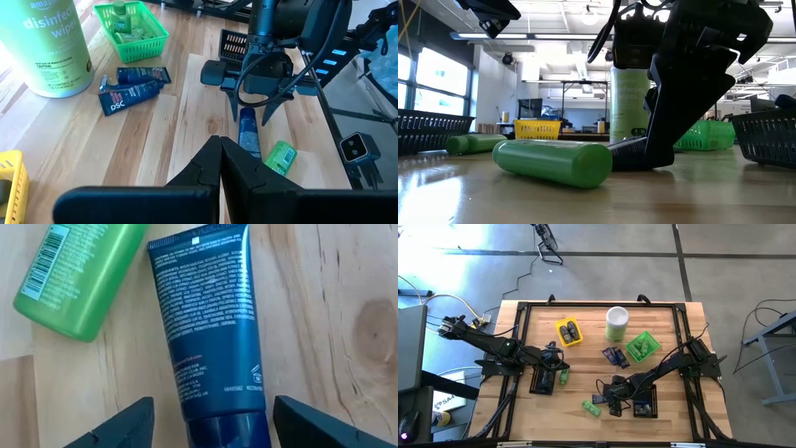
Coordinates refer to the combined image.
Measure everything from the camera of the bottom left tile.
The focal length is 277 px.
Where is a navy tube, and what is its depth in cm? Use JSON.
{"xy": [208, 345], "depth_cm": 9.8}
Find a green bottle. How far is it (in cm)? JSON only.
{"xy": [80, 263], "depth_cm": 10.9}
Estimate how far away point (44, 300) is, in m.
0.110
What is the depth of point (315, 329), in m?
0.112
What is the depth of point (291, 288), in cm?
11.5
